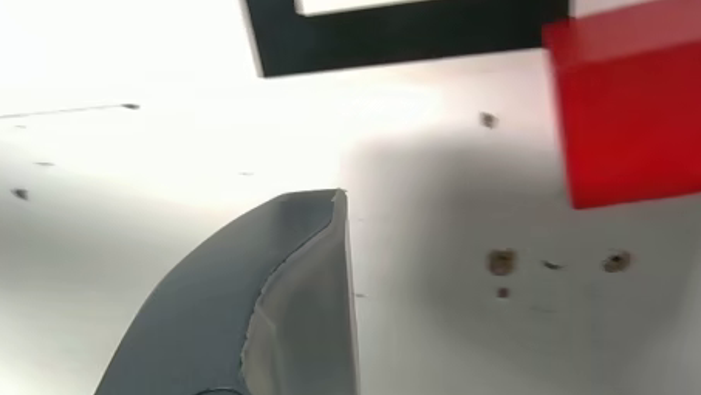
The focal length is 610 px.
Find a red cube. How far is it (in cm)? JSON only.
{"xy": [644, 96], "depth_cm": 14.5}
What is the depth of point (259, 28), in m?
0.193
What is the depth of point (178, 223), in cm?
24.6
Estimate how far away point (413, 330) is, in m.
0.253
